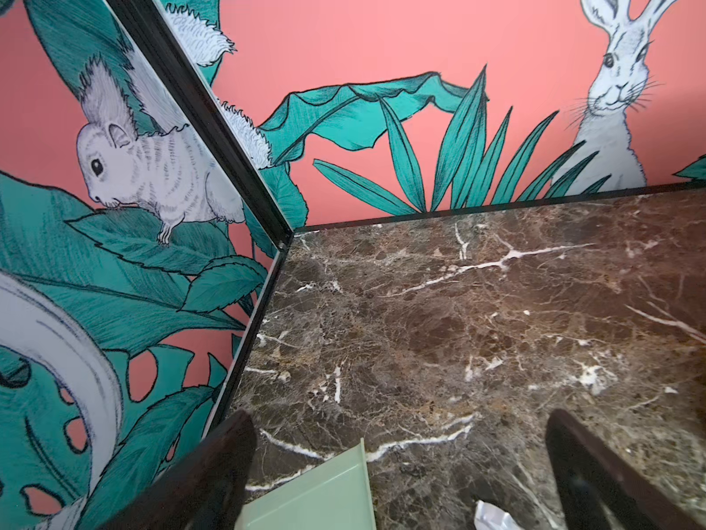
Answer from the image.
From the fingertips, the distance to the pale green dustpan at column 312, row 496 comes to 25.8 centimeters.
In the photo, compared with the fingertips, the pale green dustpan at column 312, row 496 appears lower.
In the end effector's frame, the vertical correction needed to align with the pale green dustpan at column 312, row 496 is 22.6 centimeters down.
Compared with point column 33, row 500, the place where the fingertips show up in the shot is higher.
